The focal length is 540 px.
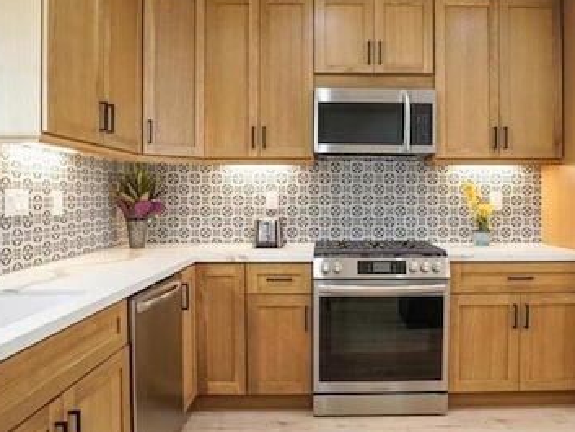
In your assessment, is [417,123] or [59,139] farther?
[417,123]

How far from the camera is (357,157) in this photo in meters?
3.55

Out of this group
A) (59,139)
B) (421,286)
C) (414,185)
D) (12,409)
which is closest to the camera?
(12,409)

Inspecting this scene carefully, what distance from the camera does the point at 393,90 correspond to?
322 centimetres

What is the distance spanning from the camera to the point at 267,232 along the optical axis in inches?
134

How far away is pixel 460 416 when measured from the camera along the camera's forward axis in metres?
2.95

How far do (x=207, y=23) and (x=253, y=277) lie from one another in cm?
156

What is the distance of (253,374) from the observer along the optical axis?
3078 mm

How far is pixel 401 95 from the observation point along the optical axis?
10.5 ft

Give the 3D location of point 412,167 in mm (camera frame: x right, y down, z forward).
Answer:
(844, -326, 3558)

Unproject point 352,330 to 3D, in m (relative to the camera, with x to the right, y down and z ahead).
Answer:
(0.37, 0.64, 2.98)

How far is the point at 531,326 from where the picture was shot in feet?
9.74

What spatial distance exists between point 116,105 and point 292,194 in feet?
4.20

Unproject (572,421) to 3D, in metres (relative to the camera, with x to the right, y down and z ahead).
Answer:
(1.57, 1.13, 2.80)

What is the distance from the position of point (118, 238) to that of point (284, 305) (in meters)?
1.22

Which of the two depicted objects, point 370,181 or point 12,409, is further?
point 370,181

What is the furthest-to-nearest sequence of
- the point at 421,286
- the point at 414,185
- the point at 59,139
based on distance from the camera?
the point at 414,185, the point at 421,286, the point at 59,139

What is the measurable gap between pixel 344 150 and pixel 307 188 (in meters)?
0.51

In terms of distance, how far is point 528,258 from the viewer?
117 inches

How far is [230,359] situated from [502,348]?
1556mm

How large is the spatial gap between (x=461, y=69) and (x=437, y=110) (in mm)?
296

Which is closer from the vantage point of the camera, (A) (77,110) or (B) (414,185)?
(A) (77,110)

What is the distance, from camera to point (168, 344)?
256 cm
